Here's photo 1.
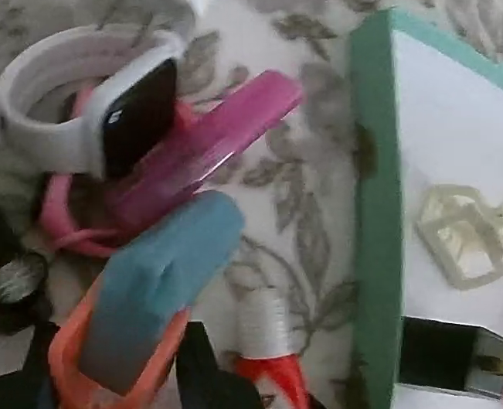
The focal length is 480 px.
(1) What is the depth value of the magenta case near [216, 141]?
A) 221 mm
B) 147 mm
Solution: B) 147 mm
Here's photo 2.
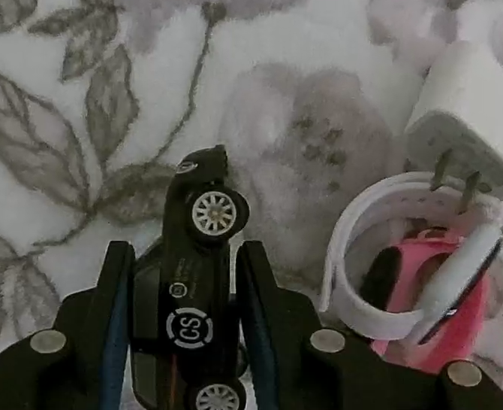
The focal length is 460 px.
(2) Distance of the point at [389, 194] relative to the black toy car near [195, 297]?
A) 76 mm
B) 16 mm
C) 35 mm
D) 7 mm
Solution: A) 76 mm
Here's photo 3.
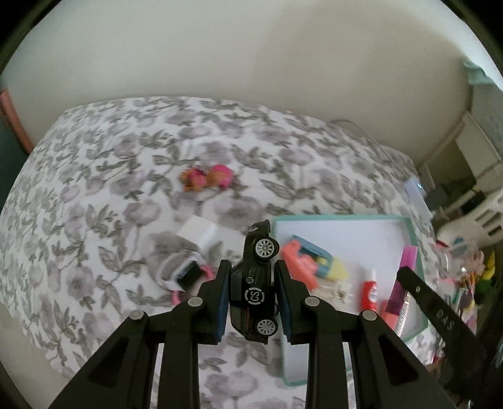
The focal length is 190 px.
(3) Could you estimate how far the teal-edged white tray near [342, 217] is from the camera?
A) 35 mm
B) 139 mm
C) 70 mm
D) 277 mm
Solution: D) 277 mm
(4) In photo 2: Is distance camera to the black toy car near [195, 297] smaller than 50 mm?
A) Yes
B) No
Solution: B) No
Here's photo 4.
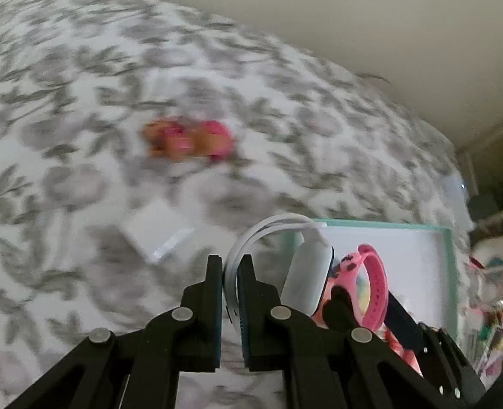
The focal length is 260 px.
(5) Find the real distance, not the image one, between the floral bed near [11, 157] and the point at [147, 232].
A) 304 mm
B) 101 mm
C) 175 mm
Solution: C) 175 mm
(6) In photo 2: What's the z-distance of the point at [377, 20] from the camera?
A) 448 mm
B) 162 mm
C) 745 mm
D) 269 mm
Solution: B) 162 mm
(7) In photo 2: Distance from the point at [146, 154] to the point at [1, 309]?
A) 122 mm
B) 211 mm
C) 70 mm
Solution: C) 70 mm
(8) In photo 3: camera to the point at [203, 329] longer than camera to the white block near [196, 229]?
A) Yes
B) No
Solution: B) No
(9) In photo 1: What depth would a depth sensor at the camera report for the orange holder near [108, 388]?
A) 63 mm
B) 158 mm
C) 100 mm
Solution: C) 100 mm
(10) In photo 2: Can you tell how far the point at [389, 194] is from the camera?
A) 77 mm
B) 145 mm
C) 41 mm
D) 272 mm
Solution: B) 145 mm
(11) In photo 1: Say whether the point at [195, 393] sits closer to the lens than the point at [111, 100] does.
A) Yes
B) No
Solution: A) Yes
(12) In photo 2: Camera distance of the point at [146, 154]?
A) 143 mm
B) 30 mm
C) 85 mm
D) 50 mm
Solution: A) 143 mm
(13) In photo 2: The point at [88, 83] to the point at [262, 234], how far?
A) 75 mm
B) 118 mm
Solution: A) 75 mm
